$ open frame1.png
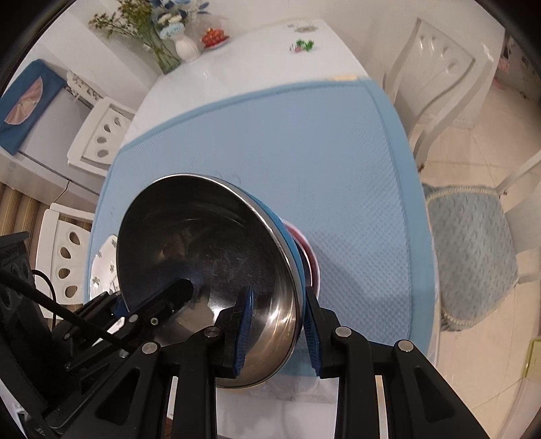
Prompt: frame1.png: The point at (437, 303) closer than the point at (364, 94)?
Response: Yes.

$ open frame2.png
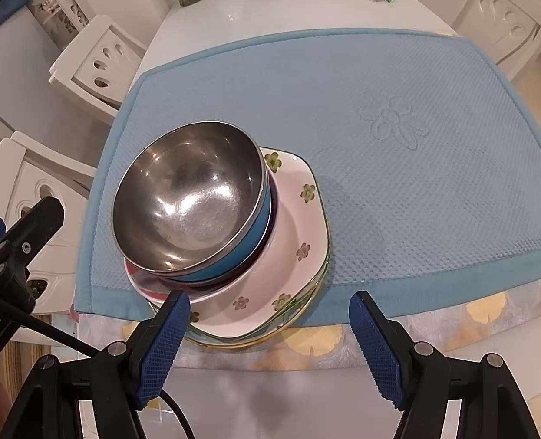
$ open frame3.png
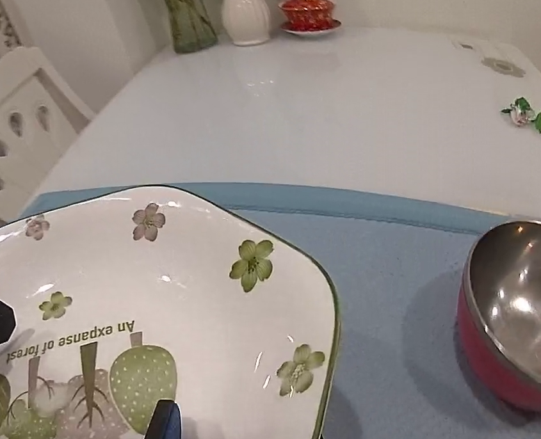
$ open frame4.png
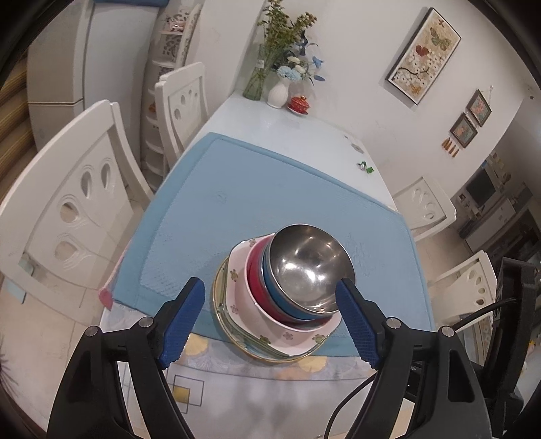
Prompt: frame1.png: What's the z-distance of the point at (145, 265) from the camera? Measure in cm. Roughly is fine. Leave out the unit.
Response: 12

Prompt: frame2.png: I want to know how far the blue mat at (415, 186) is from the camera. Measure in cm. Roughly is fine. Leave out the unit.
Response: 27

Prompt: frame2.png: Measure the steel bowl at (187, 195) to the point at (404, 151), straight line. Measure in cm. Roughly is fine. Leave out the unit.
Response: 25

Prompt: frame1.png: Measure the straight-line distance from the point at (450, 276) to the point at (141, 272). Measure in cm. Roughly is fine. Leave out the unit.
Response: 66

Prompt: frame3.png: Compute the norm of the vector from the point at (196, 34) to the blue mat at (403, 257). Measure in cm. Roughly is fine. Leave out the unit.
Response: 67

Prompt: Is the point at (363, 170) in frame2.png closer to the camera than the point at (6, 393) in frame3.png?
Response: No.

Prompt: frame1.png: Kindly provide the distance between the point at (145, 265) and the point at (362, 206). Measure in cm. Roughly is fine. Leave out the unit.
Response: 24

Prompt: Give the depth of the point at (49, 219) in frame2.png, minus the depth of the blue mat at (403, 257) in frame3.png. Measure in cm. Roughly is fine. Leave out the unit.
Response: -19

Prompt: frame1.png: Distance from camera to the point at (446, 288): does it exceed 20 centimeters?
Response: Yes.

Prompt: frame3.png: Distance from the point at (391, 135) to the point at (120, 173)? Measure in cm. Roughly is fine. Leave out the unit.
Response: 32

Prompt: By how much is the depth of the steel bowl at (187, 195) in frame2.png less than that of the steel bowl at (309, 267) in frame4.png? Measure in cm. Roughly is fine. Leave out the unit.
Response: 6

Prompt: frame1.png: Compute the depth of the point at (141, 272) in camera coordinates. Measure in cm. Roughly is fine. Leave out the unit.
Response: 12

